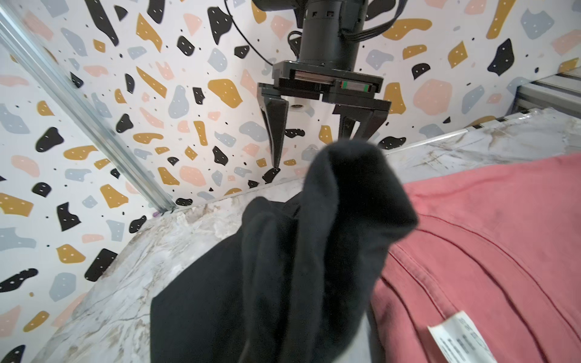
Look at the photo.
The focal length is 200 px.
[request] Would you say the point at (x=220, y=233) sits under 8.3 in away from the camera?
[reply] no
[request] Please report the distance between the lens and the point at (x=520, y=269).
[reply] It's 5.4 in away.
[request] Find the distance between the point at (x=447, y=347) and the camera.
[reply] Approximately 4.5 in.
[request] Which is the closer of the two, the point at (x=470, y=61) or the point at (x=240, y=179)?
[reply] The point at (x=470, y=61), I think.
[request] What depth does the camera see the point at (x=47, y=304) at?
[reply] Approximately 12.1 in.
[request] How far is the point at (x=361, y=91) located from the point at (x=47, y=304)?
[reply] About 20.3 in, straight-line.
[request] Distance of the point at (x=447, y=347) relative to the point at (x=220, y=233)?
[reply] roughly 10.8 in
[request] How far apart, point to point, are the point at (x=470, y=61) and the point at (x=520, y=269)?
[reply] ~11.8 in
